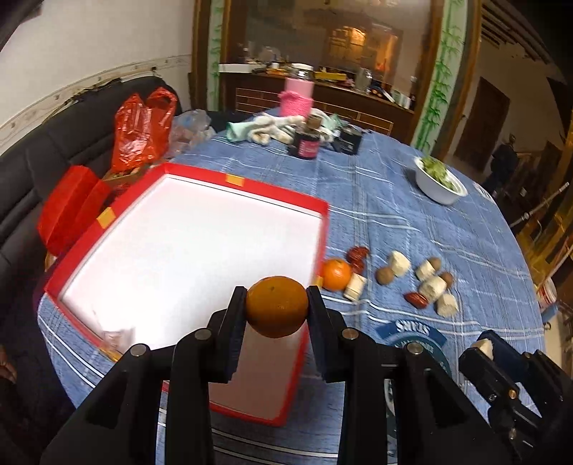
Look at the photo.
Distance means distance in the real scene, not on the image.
The spot at <324, 148> and the spot at <169, 81> sit about 151 cm from each other.
The estimated depth of the spot at <332, 105> from the camera is 105 cm.
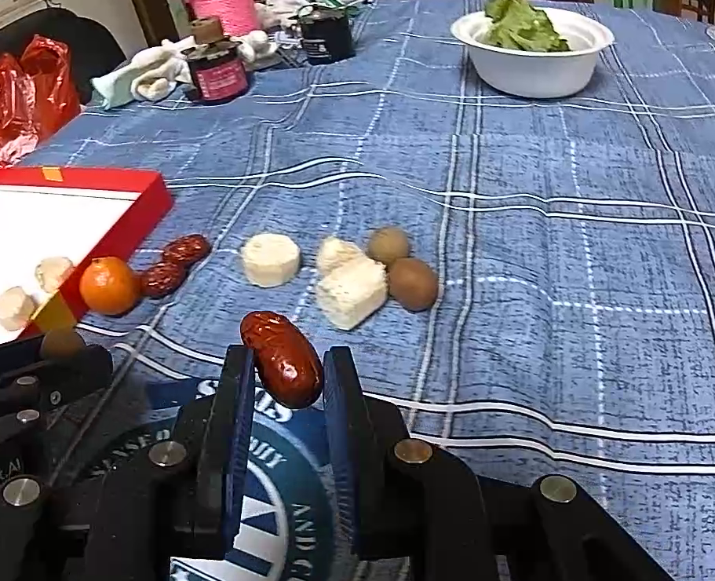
The spot at <100, 106> and the spot at <309, 371> sit about 54 cm from each other.
The estimated depth of the spot at <192, 239> from the camera is 28 cm.
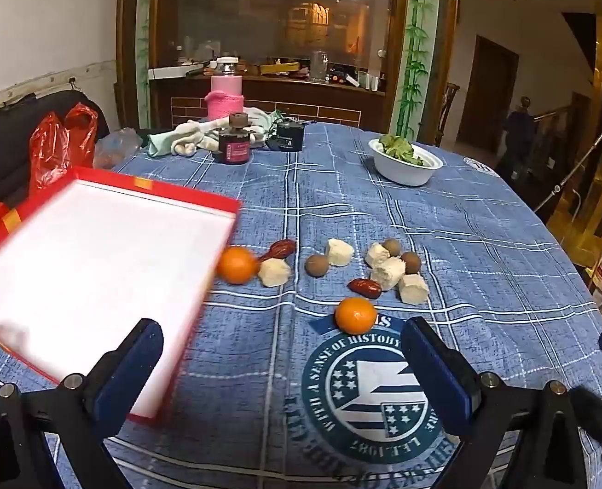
The spot at <295, 281> and the spot at <257, 425> sit about 14 cm from each other.
The estimated depth of the spot at <295, 281> from the camera is 27 cm.
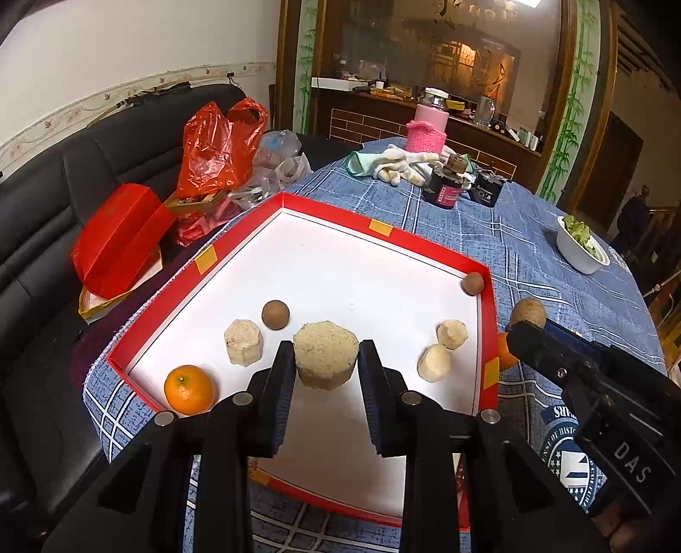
The spot at <530, 233> and the spot at <330, 506> sit about 52 cm from each other.
The estimated depth of the spot at <470, 139> from the camera is 101 cm.
